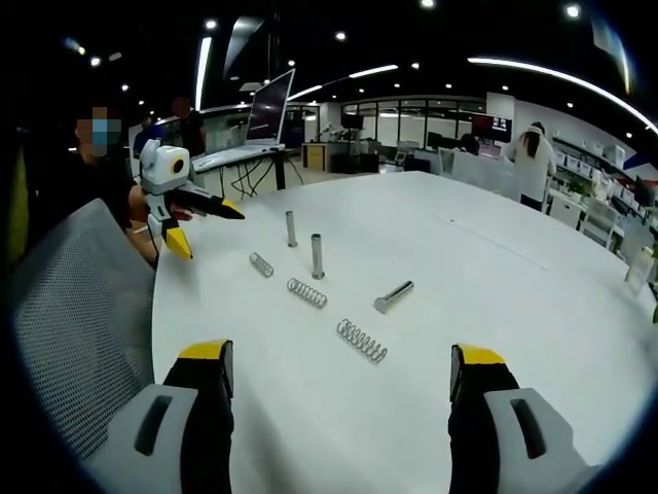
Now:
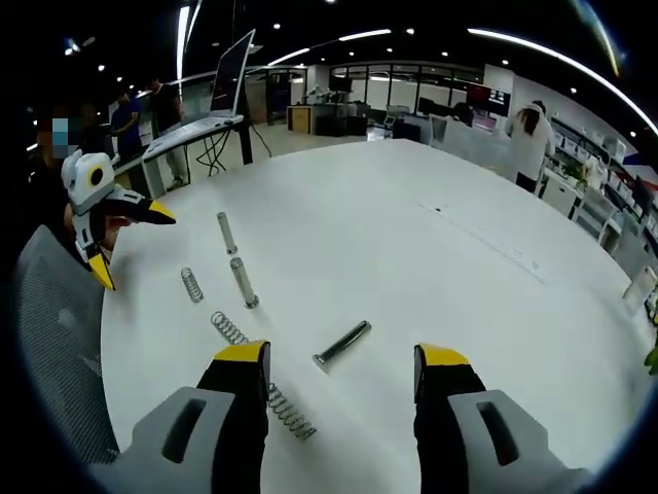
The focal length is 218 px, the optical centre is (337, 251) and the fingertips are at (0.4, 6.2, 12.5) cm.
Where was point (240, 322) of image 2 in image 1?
[310, 288]
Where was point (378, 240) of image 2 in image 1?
[410, 240]
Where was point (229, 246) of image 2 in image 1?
[291, 240]
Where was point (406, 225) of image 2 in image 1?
[430, 231]
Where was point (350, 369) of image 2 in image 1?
[401, 314]
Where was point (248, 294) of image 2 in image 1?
[319, 268]
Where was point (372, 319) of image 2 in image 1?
[414, 281]
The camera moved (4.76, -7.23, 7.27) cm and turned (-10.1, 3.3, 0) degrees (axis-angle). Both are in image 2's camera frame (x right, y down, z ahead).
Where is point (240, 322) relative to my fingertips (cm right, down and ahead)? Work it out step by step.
In image 1: (310, 288)
Lens distortion: too large to triangulate
Depth ≈ 19.2 cm
Right of the camera ≈ -9.6 cm
Down from the camera ≈ 7.0 cm
From the fingertips = (right, down, depth) - fingertips = (-9.6, 7.0, 19.2) - (0.4, 6.2, 12.5) = (-10.0, 0.8, 6.7) cm
Is that point where the fingertips would close? no
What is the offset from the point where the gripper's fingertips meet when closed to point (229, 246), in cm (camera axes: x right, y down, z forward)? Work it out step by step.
In image 1: (291, 240)
Lens distortion: too large to triangulate
Depth ≈ 26.5 cm
Right of the camera ≈ -14.3 cm
Down from the camera ≈ -0.7 cm
From the fingertips = (right, down, depth) - fingertips = (-14.3, -0.7, 26.5) - (0.4, 6.2, 12.5) = (-14.7, -6.9, 14.0) cm
Is that point where the fingertips would close? no
